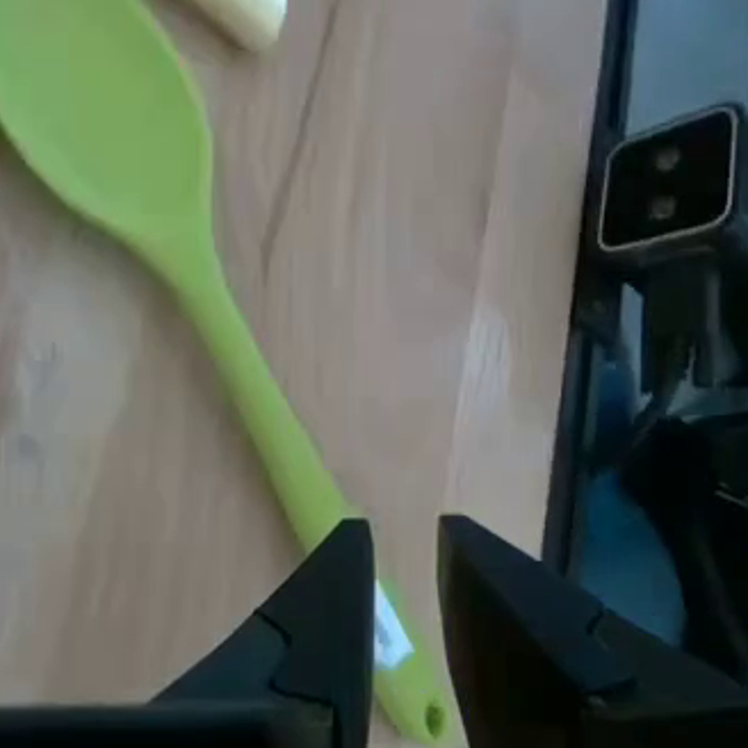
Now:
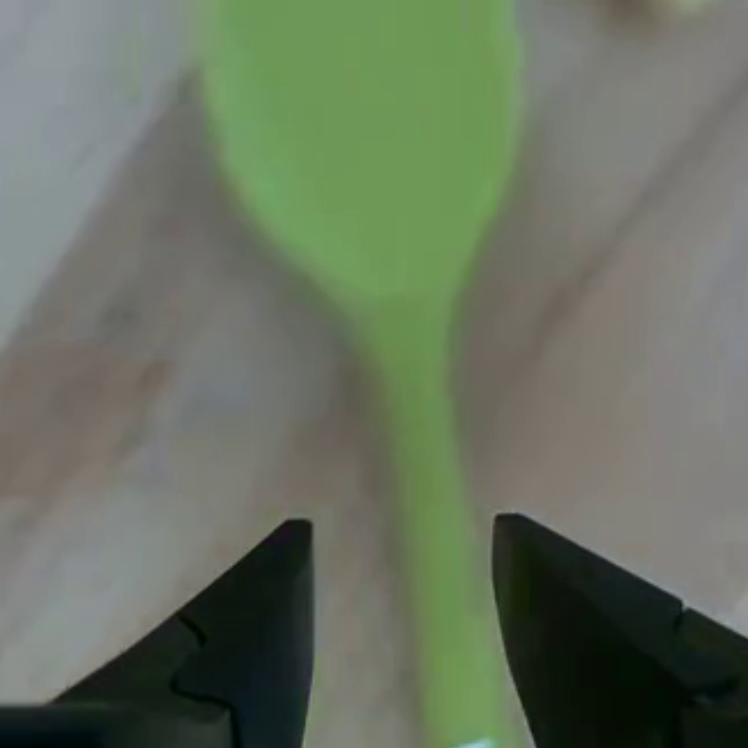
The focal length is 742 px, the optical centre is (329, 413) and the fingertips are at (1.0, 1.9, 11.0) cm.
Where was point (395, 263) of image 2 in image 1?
[165, 206]
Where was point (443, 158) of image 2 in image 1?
[169, 137]
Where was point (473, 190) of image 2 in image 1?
[195, 154]
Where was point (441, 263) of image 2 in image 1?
[194, 201]
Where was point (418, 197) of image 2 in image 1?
[163, 163]
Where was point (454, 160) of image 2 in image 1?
[177, 138]
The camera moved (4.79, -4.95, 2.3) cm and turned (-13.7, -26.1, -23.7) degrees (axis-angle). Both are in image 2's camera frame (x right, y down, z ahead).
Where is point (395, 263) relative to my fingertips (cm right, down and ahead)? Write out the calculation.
Match in image 1: (165, 206)
Lens distortion: small
Without the rotation = (165, 206) rotated by (13.7, 26.1, 23.7) degrees = (656, 6)
Parallax in x = 656 - 395 = 261 px
Pixels from centre = 656 - 329 = 327 px
Depth = (focal length × move right - pixels from centre × move ahead) / parallax = (742 × 4.79 - 327 × 2.3) / 261 = (3554.18 - 752.1) / 261 = 2802.08 / 261 = 10.7 cm
Right of the camera = (x - centre x) × depth / focal length = (395 - 329) × 10.7 / 742 = 1.0 cm
Down from the camera = (y - centre y) × depth / focal length = (263 - 413) × 10.7 / 742 = -2.2 cm
From the fingertips = (right, down, depth) - fingertips = (1.0, -2.2, 10.7) - (1.0, 1.9, 11.0) = (0.0, -4.1, -0.3) cm
Between the fingers? no
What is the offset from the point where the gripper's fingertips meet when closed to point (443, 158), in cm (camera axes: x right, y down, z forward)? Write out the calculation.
Match in image 1: (169, 137)
Lens distortion: small
Without the rotation = (169, 137) rotated by (13.7, 26.1, 23.7) degrees = (700, -80)
Parallax in x = 700 - 443 = 257 px
Pixels from centre = 700 - 329 = 371 px
Depth = (focal length × move right - pixels from centre × move ahead) / parallax = (742 × 4.79 - 371 × 2.3) / 257 = (3554.18 - 853.3) / 257 = 2700.88 / 257 = 10.5 cm
Right of the camera = (x - centre x) × depth / focal length = (443 - 329) × 10.5 / 742 = 1.6 cm
Down from the camera = (y - centre y) × depth / focal length = (158 - 413) × 10.5 / 742 = -3.6 cm
From the fingertips = (right, down, depth) - fingertips = (1.6, -3.6, 10.5) - (1.0, 1.9, 11.0) = (0.6, -5.5, -0.5) cm
Between the fingers? no
